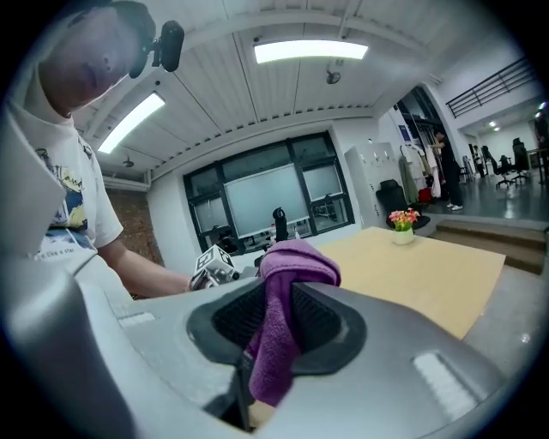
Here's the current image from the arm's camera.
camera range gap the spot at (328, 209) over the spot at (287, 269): 2.6 m.
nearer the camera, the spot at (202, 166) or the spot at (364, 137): The spot at (364, 137).
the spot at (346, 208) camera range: 2.6 m.
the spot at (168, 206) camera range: 2.3 m.
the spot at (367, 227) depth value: 2.1 m.
